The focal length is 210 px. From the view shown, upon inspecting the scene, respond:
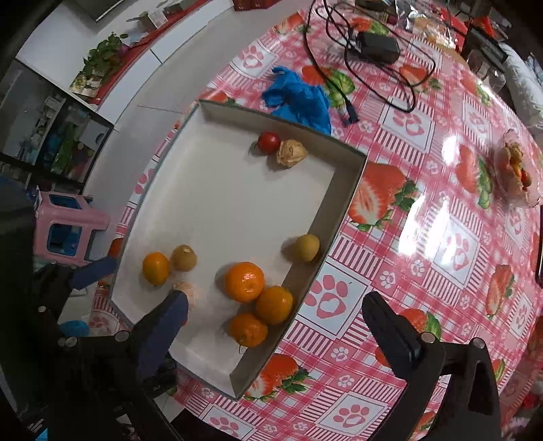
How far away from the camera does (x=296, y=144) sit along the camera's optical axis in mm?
198

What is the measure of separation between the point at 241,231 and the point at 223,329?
0.368 feet

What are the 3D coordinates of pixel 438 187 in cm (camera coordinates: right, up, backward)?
(20.2, 5.4, -19.4)

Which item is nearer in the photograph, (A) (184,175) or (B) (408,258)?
(B) (408,258)

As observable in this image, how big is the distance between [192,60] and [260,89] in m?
1.335

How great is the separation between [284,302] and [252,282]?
3.4 cm

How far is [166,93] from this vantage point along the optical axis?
99.0 centimetres

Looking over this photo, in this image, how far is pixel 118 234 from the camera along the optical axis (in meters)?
0.223

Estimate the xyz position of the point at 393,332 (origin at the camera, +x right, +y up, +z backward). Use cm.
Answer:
(5.2, -4.4, -7.2)

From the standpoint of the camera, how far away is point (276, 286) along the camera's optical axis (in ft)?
0.631

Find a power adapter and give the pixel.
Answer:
(378, 48)

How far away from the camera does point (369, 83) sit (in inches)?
8.83

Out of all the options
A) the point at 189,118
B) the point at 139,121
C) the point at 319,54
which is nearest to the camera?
the point at 189,118

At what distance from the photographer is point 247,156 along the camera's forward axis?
0.231 meters

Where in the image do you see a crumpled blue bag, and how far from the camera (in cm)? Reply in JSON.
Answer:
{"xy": [298, 97], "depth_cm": 21.0}

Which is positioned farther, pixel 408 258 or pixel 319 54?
pixel 319 54

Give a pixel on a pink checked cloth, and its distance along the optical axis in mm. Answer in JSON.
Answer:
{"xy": [424, 237], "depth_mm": 193}

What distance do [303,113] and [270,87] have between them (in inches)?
2.59

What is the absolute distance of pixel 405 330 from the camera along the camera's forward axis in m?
0.069

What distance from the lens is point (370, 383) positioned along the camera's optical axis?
0.180 meters
